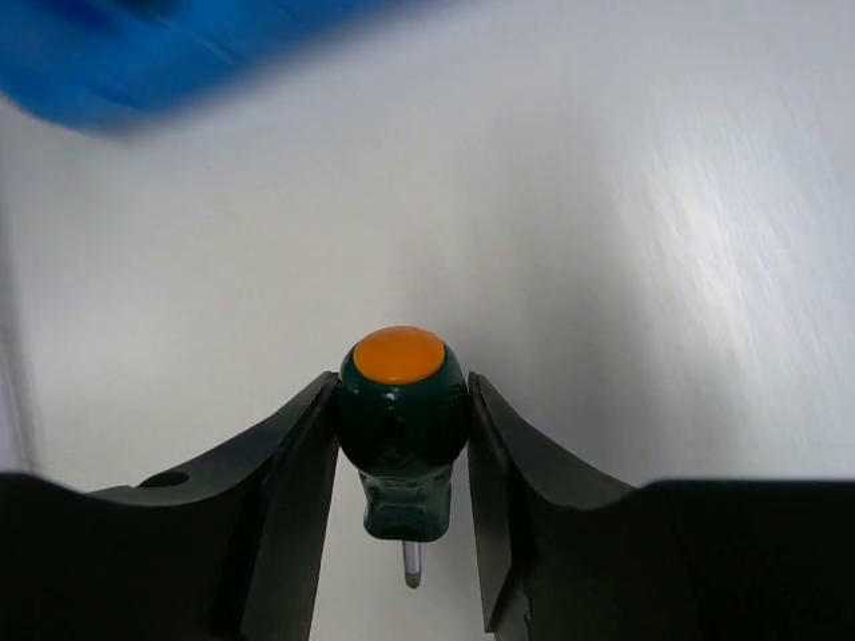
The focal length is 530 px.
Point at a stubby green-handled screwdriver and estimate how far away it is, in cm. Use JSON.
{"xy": [402, 407], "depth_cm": 11.8}
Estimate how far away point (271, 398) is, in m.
0.279
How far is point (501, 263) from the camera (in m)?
0.227
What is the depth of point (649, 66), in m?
0.200
